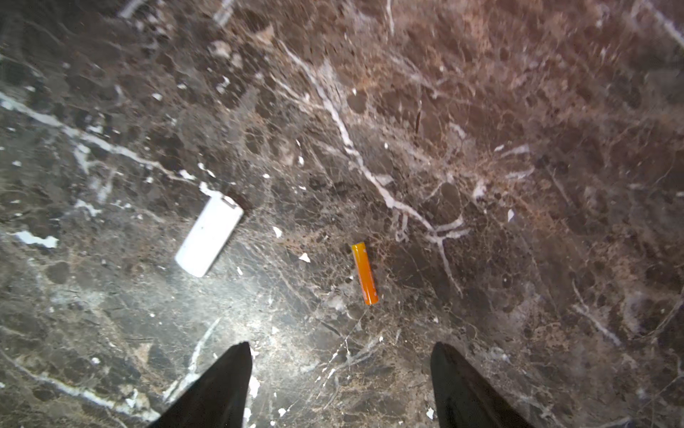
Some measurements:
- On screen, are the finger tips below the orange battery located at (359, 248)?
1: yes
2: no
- 1
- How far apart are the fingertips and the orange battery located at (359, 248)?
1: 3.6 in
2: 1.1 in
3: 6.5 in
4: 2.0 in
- 1
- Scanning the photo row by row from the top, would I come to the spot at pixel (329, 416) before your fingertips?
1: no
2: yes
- 1
